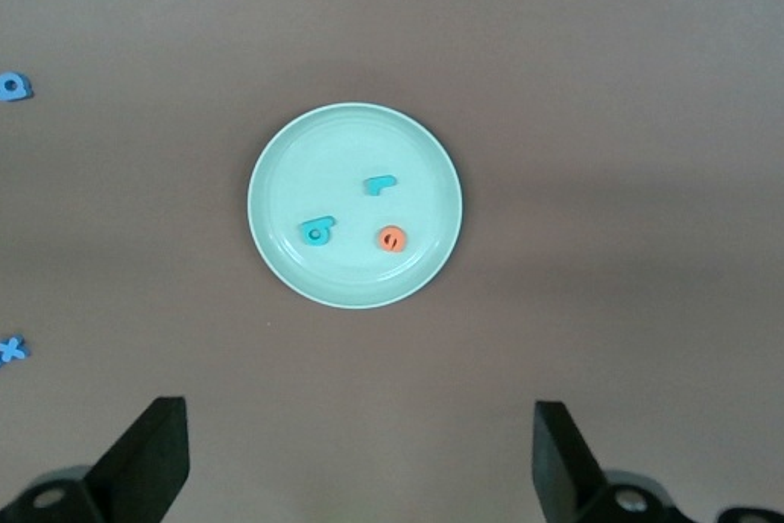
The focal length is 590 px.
Prompt: Hey, how wide's the blue plate at (356, 193)?
Response: about 198 millimetres

Prompt: Estimate depth: the blue plate at (356, 193).
Response: about 564 millimetres

